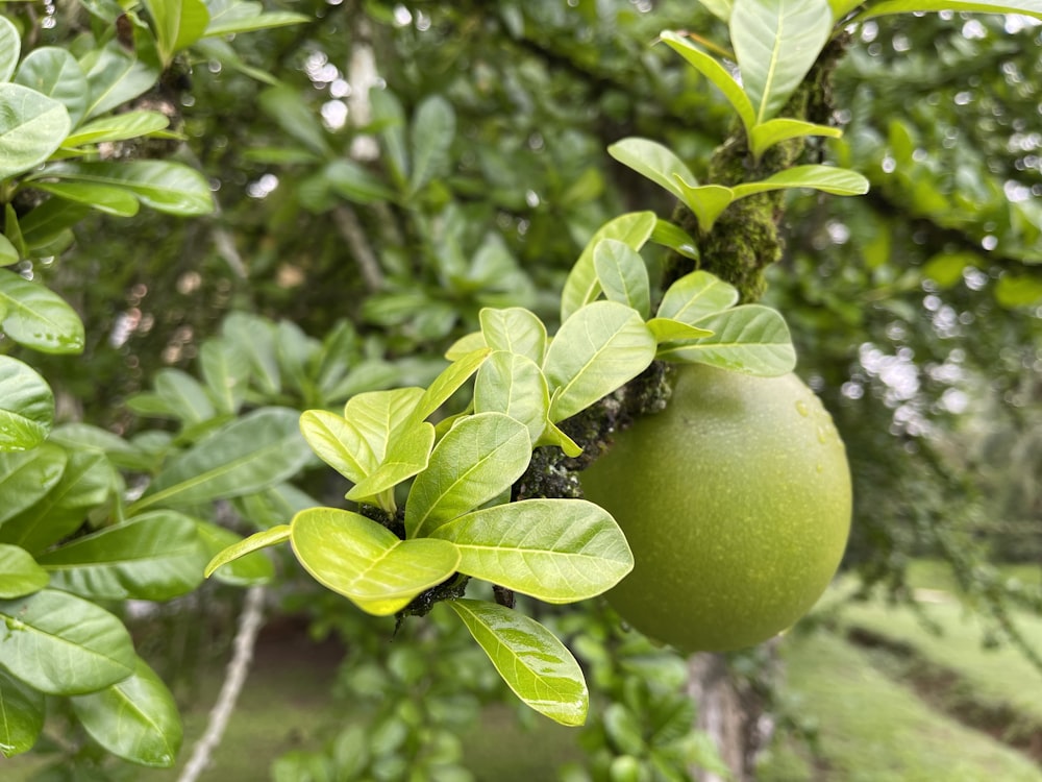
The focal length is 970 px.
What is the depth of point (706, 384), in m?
0.54
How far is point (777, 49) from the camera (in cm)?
52.5
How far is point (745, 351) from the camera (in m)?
0.49
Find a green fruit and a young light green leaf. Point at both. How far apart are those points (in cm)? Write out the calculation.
Green fruit: pixel (725, 509), depth ≈ 52.7 cm
Young light green leaf: pixel (543, 547), depth ≈ 37.0 cm
Difference across the image ≈ 10.3 cm
Depth difference = 52.7 - 37.0 = 15.7 cm
Total distance = sqrt(difference across the image^2 + depth difference^2) = sqrt(10.3^2 + 15.7^2) = 18.8 cm
